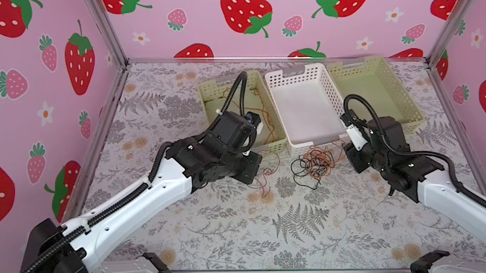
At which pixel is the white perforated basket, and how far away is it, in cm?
(310, 113), 114.0 cm
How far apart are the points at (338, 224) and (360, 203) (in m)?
0.086
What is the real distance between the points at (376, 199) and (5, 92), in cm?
93.9
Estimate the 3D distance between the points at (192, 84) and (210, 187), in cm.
39.6
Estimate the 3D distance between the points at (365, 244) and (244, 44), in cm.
75.6
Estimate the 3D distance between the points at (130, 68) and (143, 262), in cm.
76.9
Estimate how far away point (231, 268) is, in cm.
79.3
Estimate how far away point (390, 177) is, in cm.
63.7
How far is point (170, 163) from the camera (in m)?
0.530
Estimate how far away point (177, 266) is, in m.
0.793
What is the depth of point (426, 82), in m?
1.179
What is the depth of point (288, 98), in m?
1.119
